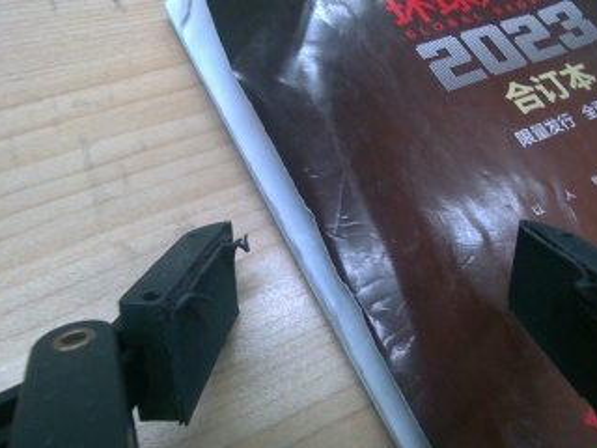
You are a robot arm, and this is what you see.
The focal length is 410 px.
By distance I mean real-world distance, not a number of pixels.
- Now find how far the spot at pixel (536, 333) is from the spot at pixel (288, 387).
- 5.9 centimetres
- How far is the spot at pixel (588, 122) away from the spot at pixel (316, 372)?
- Just about 12.4 centimetres.
- What depth does the camera see the spot at pixel (316, 372) at?
- It's 10.3 centimetres away.
- Depth to the spot at pixel (586, 83), please.
- Approximately 13.9 centimetres.
